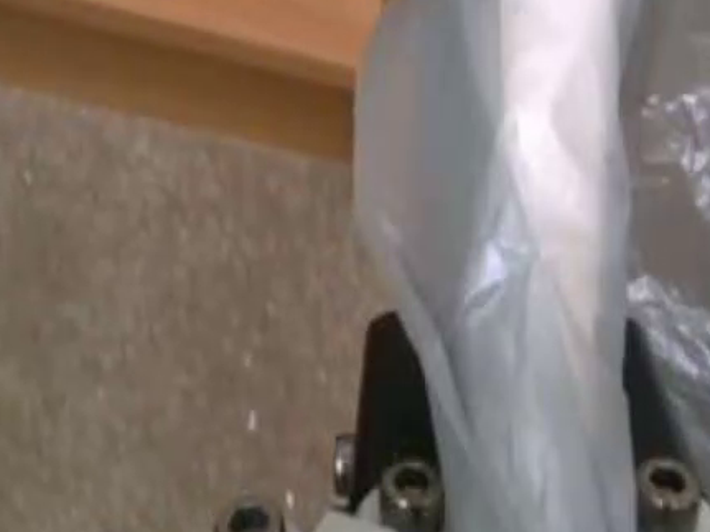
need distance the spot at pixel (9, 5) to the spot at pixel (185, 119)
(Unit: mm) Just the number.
90
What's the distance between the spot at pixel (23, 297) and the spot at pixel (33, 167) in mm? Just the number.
56
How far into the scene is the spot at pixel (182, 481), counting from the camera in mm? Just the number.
358
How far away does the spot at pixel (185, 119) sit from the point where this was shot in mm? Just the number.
432
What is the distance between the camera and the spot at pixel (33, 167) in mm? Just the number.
410
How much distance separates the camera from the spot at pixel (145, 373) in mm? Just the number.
377
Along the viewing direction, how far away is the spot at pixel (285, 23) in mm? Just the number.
393
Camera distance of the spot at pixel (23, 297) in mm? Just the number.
380
